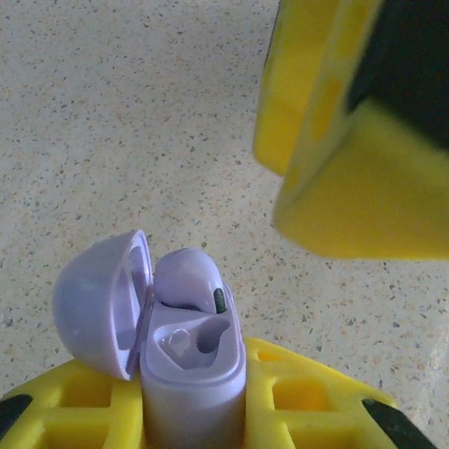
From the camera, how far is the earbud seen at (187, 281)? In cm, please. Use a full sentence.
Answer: From the viewpoint of this photo, the earbud seen at (187, 281) is 9 cm away.
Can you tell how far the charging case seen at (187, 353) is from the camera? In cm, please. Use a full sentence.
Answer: From the lens, the charging case seen at (187, 353) is about 7 cm away.
